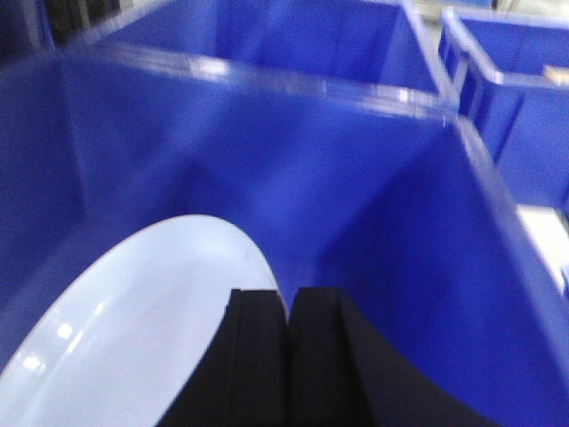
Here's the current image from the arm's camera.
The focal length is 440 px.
Input: Give me the depth of the deep blue plastic bin at x=391, y=179.
Output: 38.6 cm
Input: Kindly provide the distance between pixel x=548, y=334 and pixel x=270, y=251.
Output: 28.6 cm
Input: how far apart the plain round white plate at x=132, y=338 and the deep blue plastic bin at x=391, y=179
Output: 24.4 cm
Input: Find the distance between pixel x=250, y=211 and the camera.
Output: 42.2 cm
Input: Who's closer to the camera, the plain round white plate at x=132, y=338 or pixel x=389, y=286?
Output: the plain round white plate at x=132, y=338
Input: How far into the scene is pixel x=372, y=221, counting from the camera?
Output: 41.6 cm
